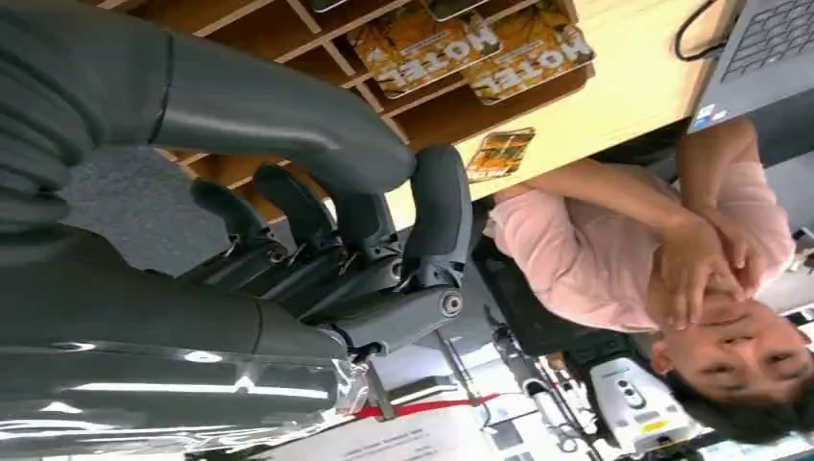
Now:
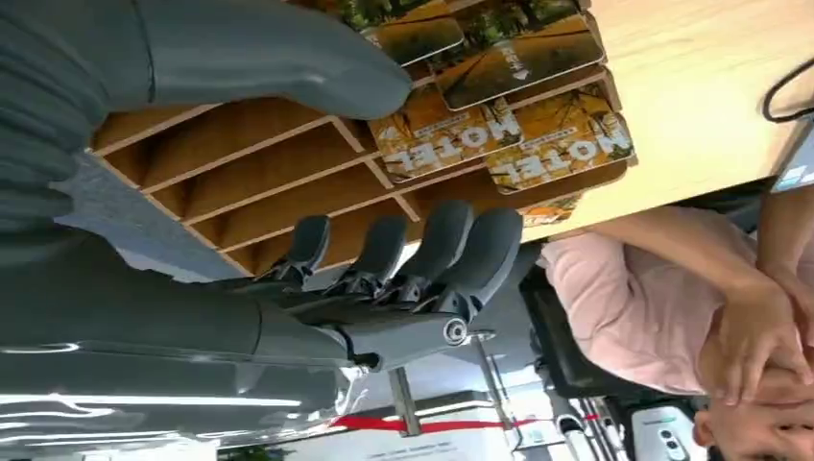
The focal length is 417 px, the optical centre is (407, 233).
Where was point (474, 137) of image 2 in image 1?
[457, 50]
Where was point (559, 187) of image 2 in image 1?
[535, 95]
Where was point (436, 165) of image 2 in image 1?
[426, 78]
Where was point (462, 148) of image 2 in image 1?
[448, 61]
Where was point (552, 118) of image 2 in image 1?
[519, 33]
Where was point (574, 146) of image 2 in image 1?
[543, 56]
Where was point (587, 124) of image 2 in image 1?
[551, 36]
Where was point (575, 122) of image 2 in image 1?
[540, 35]
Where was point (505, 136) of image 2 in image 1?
[485, 47]
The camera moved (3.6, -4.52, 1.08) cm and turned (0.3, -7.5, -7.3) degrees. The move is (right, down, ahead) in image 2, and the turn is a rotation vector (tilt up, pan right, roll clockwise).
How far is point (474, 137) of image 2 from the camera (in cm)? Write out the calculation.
Match in image 1: (457, 50)
Lens distortion: small
Without the rotation = (457, 50) rotated by (-0.3, 7.5, 7.3) degrees = (537, 59)
Disparity in y = 59 - 137 = -78 px
Pixels from centre = 59 - 233 = -174 px
Depth = (focal length * move down - pixels from centre * move ahead) / disparity = (417 * (-4.52) - (-174) * 1.08) / (-78) = (-1884.84 - (-187.92)) / (-78) = -1696.92 / (-78) = 21.8 cm
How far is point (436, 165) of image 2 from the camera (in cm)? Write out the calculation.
Match in image 1: (426, 78)
Lens distortion: small
Without the rotation = (426, 78) rotated by (-0.3, 7.5, 7.3) degrees = (501, 85)
Disparity in y = 85 - 165 = -80 px
Pixels from centre = 85 - 233 = -148 px
Depth = (focal length * move down - pixels from centre * move ahead) / disparity = (417 * (-4.52) - (-148) * 1.08) / (-80) = (-1884.84 - (-159.84)) / (-80) = -1725 / (-80) = 21.6 cm
